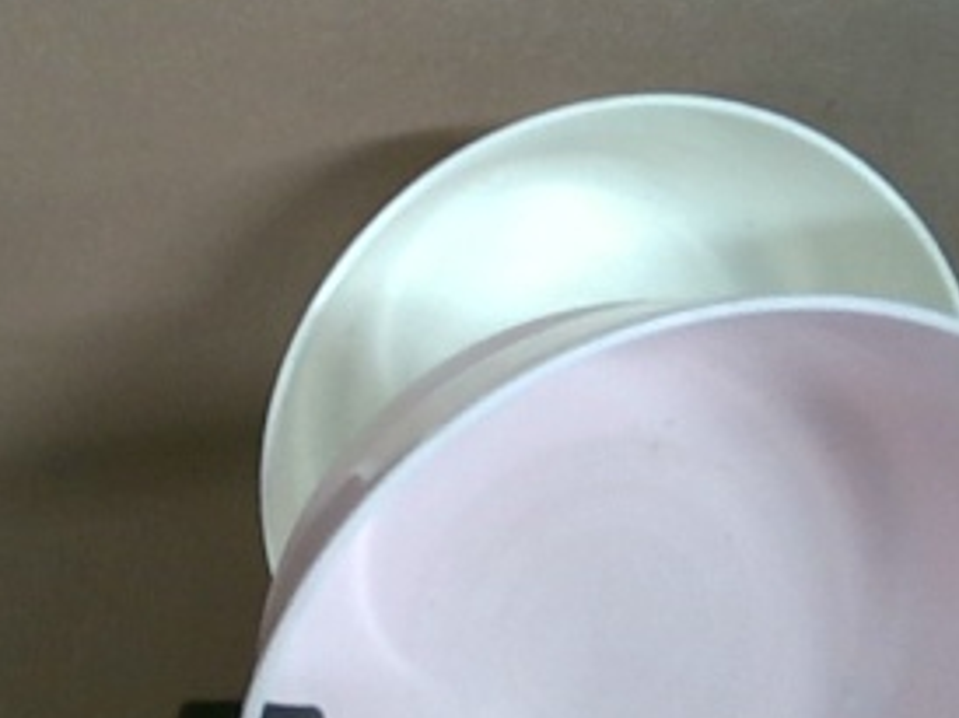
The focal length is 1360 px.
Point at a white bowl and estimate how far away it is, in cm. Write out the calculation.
Position in the image: (621, 197)
Endpoints: (274, 386), (870, 171)
Span in pixels = sqrt((870 - 274)**2 + (386 - 171)**2) = 634 px
Physical span ~ 10.7 cm
Distance from the camera = focal length * physical span / span in pixels = 1360 * 10.7 / 634 = 23.0 cm
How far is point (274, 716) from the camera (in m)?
0.157
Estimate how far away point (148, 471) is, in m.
0.250
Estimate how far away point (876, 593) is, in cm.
18.5
